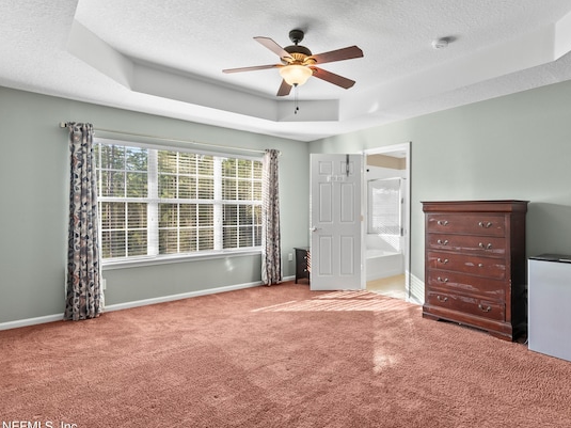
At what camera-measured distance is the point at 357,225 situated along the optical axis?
536 centimetres

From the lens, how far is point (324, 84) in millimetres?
4255

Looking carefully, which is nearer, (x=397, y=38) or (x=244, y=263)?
(x=397, y=38)

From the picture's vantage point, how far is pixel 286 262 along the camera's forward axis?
6.06m

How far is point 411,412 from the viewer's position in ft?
6.79

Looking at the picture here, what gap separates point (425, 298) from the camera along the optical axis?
3909 mm

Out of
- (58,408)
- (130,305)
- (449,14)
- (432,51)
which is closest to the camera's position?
(58,408)

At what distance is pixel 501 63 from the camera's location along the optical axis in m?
3.17

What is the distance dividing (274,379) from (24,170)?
340 centimetres

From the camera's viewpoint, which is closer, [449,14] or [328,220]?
[449,14]

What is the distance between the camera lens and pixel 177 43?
3.27 m

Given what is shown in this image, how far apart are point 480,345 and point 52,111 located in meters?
4.96

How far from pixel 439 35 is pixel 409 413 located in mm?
2966

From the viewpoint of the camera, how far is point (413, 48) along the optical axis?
3.30m

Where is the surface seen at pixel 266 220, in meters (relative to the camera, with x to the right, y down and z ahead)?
(-0.30, 0.10, 5.63)

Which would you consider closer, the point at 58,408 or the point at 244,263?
the point at 58,408

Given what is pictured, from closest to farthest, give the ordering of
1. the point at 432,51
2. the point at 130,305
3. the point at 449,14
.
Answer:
1. the point at 449,14
2. the point at 432,51
3. the point at 130,305

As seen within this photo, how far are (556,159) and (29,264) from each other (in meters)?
5.48

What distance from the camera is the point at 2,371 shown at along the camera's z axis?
2760 millimetres

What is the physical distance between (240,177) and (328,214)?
1.48m

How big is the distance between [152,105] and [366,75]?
2.51 m

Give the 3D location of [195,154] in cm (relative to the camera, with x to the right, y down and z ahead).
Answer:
(-126, -84, 509)

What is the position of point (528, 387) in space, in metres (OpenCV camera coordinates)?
(1.67, 1.19, 2.33)
